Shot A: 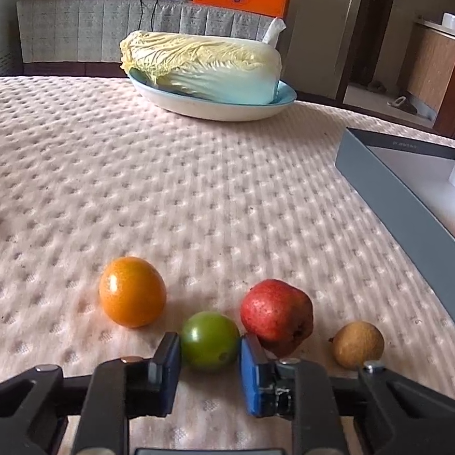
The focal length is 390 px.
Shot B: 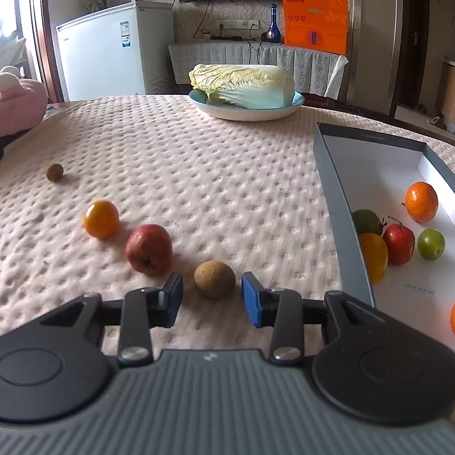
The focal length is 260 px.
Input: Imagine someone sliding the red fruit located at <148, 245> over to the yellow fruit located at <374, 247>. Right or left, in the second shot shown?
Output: right
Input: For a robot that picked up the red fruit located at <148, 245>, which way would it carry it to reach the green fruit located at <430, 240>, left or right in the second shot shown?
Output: right
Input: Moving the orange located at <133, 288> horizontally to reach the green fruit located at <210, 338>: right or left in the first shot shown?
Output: right
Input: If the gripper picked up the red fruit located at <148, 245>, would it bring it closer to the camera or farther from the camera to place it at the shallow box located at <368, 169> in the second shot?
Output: farther
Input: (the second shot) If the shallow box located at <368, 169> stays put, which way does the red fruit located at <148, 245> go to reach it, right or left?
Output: right
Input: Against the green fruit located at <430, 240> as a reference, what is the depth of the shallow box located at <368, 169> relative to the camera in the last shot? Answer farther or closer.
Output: farther
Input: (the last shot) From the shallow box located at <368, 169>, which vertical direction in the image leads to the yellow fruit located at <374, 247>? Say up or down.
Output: down
